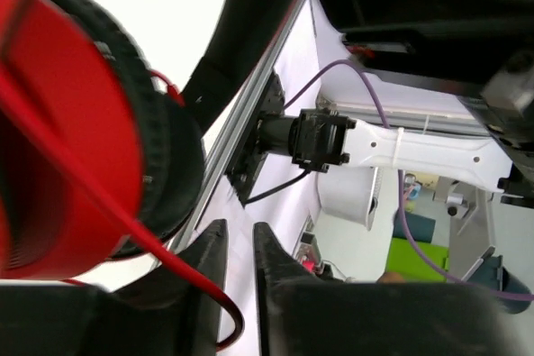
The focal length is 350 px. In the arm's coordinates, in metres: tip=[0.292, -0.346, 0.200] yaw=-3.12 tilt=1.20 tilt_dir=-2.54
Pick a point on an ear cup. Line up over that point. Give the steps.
Ear cup: pixel (70, 141)
Going straight down, the gripper lands at: (182, 216)
Gap right in the picture ~ -0.068 m
Gap up in the picture ~ 0.050 m
Picture right, in the arm's axes = (cos(yaw), sin(yaw)) = (cos(-3.12), sin(-3.12)) = (-1.000, -0.022)
Picture up, in the arm's axes = (-sin(yaw), cos(yaw)) = (0.022, -1.000)
Move = gap right * picture right + gap up * picture up = -0.068 * (-1.000, -0.022) + 0.050 * (0.022, -1.000) = (0.069, -0.049) m
Target = tip + move = (0.292, -0.346) + (0.069, -0.049) = (0.361, -0.395) m
Distance to move = sqrt(0.069**2 + (-0.049)**2) = 0.085 m
Lined up already (within 0.02 m)? 0.085 >= 0.02, so no
